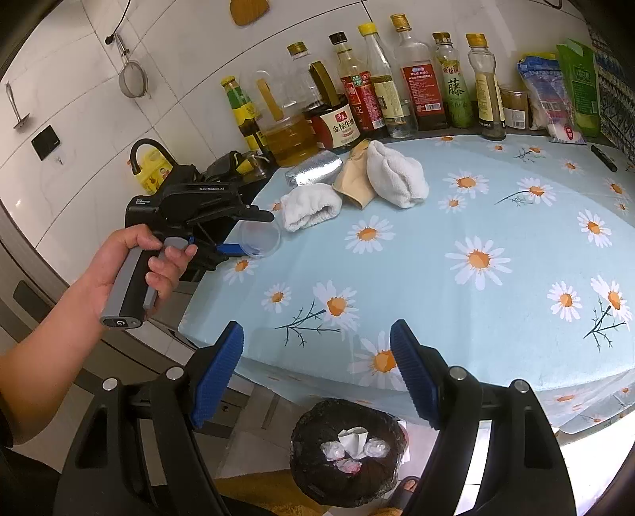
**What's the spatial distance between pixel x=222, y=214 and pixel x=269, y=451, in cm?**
110.4 cm

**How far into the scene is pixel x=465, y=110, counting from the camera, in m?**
0.335 m

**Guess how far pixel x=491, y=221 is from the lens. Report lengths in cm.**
21.6 cm

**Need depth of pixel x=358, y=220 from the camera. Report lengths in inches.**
12.1 in

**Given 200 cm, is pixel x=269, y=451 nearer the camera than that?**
yep

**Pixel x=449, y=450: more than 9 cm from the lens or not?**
nope

